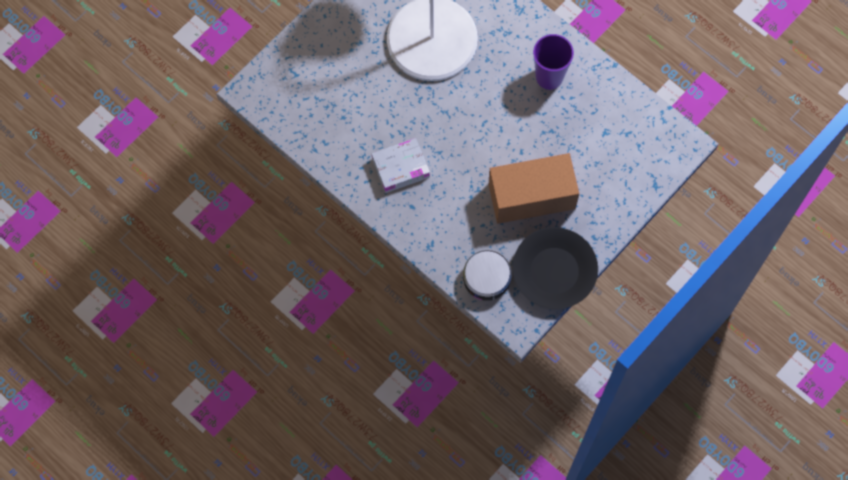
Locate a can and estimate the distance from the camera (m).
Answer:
(487, 275), 2.808 m

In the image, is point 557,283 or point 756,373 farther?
point 756,373

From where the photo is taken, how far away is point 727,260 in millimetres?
2414

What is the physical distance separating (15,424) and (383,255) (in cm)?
88.7

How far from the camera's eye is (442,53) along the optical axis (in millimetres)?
2962

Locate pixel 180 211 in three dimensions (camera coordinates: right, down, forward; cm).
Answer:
(-55.4, -6.5, 365.2)

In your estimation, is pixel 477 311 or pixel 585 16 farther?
pixel 585 16

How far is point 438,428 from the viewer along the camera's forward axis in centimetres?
348.9

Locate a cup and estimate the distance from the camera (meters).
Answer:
(552,60), 2.952 meters

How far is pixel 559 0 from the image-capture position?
381.2cm

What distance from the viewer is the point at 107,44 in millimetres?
3786

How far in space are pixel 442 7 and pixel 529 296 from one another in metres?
0.581

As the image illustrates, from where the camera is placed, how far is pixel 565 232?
2848 millimetres

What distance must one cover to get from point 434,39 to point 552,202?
0.397 m

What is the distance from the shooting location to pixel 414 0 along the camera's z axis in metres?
3.002

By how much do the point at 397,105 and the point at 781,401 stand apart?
1162mm

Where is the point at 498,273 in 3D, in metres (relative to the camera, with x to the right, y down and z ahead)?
(0.130, 0.059, 2.809)

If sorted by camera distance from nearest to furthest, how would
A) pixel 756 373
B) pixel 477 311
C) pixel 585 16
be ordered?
pixel 477 311
pixel 756 373
pixel 585 16

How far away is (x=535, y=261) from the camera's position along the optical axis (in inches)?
112.12
